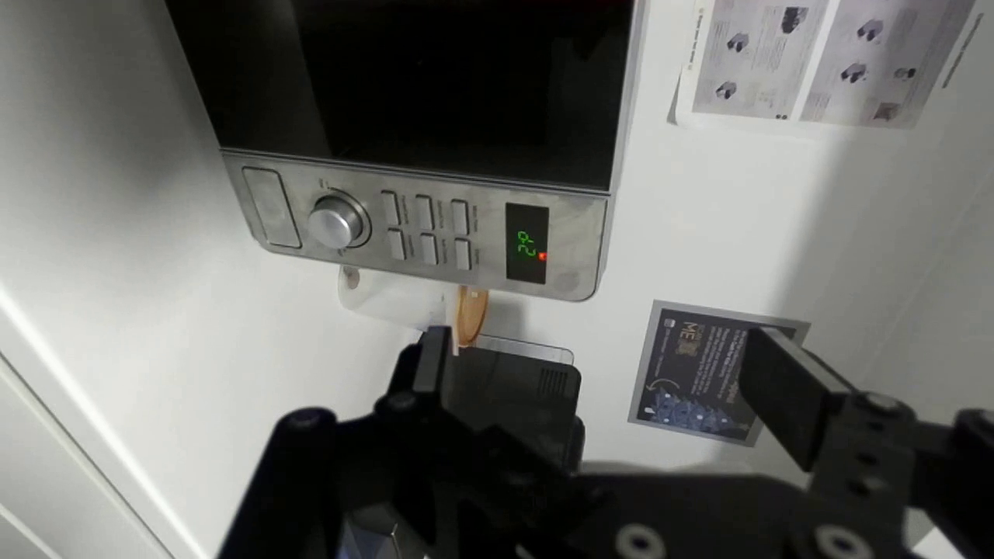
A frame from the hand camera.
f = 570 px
To move the view from the display over to the round knob, should the camera pan right or left?
1) right 2) left
=> 2)
Suppose the image were accidentally flipped horizontally. Would the display then show up to the right or left of the round knob?
1) left 2) right
=> 1)
